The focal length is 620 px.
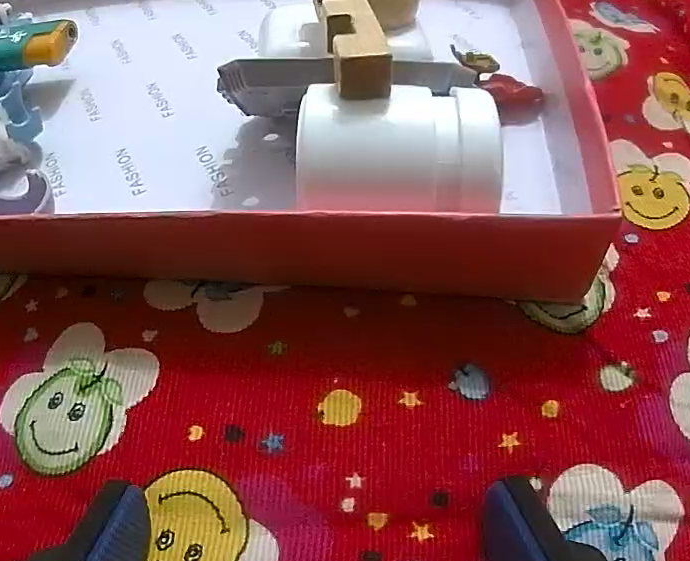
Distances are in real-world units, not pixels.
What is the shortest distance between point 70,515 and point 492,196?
0.112 meters

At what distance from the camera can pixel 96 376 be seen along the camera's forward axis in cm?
13.6

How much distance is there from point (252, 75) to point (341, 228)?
0.051 metres

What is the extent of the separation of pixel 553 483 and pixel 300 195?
8.1cm

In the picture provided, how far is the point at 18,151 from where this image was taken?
176mm

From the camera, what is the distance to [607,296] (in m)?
0.148

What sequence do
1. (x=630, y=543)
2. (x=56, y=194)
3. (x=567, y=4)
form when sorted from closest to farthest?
(x=630, y=543) < (x=56, y=194) < (x=567, y=4)

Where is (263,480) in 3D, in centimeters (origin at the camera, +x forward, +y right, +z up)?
(12.1, -1.7, -4.1)

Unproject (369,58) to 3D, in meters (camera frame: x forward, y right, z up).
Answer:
(0.122, 0.005, 0.046)

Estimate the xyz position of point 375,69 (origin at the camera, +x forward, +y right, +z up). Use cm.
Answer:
(12.3, 0.7, 4.4)

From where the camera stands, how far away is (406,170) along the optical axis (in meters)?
0.125

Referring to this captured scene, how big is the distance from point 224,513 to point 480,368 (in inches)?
2.55

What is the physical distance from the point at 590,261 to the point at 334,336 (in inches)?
2.41

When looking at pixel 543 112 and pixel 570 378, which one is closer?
pixel 570 378

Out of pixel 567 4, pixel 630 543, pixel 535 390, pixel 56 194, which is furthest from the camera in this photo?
pixel 567 4

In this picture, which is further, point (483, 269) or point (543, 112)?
point (543, 112)

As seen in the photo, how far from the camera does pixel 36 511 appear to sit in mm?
116

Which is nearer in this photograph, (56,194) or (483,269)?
(483,269)

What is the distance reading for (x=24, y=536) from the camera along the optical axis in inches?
4.41

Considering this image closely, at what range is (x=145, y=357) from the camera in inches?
5.49

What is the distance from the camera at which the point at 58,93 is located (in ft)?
0.670

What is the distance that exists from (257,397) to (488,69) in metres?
0.120

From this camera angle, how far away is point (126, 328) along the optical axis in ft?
0.473
